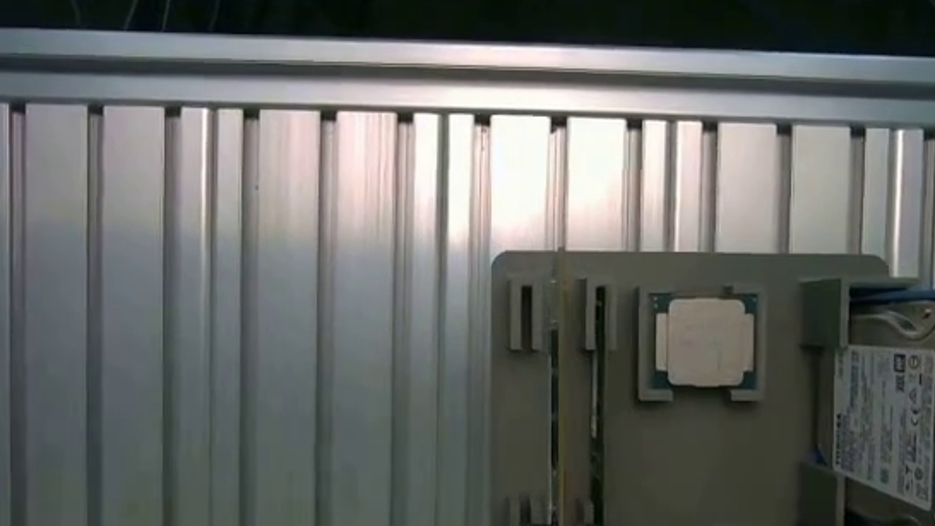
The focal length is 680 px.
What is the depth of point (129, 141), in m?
0.347
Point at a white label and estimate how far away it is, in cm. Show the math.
Position in the image: (884, 393)
Endpoints: (882, 491), (886, 349)
Apparent span = sqrt((886 - 882)**2 + (491 - 349)**2) = 142 px
Real span ~ 6.1 cm
Distance = focal length * real span / apparent span = 680 * 6.1 / 142 = 29.2 cm
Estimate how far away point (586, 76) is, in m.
0.352
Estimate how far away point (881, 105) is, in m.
0.355
